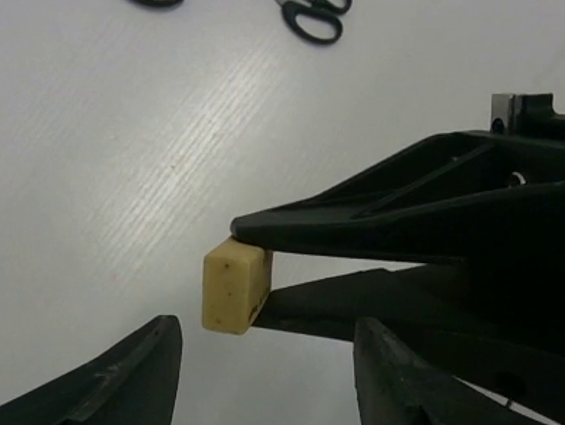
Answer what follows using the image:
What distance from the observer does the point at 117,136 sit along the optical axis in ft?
1.320

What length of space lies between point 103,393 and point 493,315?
9.9cm

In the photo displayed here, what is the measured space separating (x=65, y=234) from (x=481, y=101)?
36.1cm

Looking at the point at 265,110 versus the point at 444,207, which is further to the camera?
the point at 265,110

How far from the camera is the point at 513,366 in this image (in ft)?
0.440

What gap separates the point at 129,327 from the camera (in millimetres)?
387

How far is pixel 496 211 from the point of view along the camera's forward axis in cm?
12.8

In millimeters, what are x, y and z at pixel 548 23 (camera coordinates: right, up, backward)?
(247, 175, -537)

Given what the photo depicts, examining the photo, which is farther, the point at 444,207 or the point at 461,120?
the point at 461,120

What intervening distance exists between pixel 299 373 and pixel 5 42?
310 mm

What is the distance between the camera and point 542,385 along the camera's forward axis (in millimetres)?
131

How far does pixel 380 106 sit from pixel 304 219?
0.332 meters

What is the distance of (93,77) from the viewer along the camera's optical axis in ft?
1.322

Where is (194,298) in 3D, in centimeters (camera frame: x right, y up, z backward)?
(-6.3, -6.2, -40.3)

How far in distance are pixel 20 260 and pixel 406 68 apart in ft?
1.098

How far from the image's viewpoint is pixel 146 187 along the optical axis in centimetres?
40.4

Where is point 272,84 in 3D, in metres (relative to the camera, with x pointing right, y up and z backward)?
(-0.008, 0.097, -0.444)

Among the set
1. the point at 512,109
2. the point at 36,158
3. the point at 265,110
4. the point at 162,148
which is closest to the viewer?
the point at 512,109

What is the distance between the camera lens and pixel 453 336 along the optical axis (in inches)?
5.52

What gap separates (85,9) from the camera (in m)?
0.408

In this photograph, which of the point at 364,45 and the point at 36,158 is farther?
the point at 364,45

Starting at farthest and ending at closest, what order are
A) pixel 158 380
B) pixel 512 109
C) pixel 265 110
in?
pixel 265 110, pixel 512 109, pixel 158 380

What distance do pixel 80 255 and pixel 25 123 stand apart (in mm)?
95
